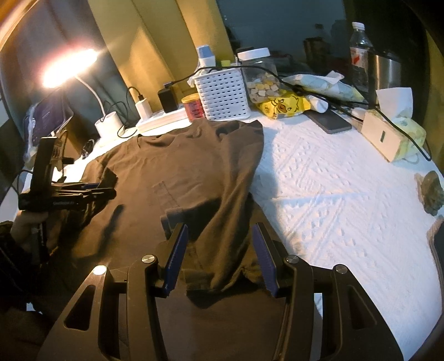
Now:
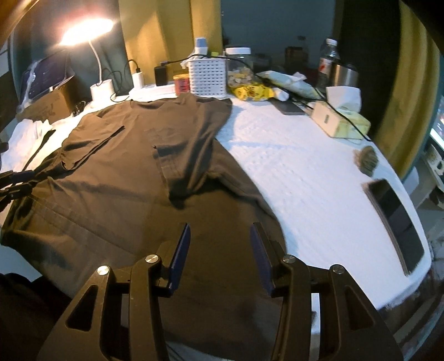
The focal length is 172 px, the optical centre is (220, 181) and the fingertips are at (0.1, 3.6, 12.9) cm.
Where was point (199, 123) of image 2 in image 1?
[224, 167]
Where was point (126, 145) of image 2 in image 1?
[134, 208]
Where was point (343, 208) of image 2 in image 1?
[407, 281]
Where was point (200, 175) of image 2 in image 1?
[231, 270]
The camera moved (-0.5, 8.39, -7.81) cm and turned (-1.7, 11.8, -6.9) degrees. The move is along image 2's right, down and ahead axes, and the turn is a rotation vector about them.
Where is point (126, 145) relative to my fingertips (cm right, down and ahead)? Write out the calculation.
Match in image 1: (134, 208)
Lens distortion: too large to triangulate
Depth by eye ≈ 27.5 cm
Right of the camera ≈ -17.0 cm
Down from the camera ≈ -6.5 cm
Offset = (right, down, depth) - fingertips = (-17.0, -6.5, 27.5) - (0.1, 3.6, 12.9) = (-17.1, -10.1, 14.6) cm
Would closing now pinch that exact spot? no
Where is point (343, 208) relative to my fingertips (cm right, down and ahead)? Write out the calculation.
Match in image 1: (407, 281)
Lens distortion: too large to triangulate
Depth by eye ≈ 17.9 cm
Right of the camera ≈ 16.1 cm
Down from the camera ≈ 3.6 cm
Offset = (right, down, depth) - fingertips = (16.1, 3.6, 17.9) - (0.1, 3.6, 12.9) = (16.0, 0.0, 5.0) cm
Would closing now pinch that exact spot? no
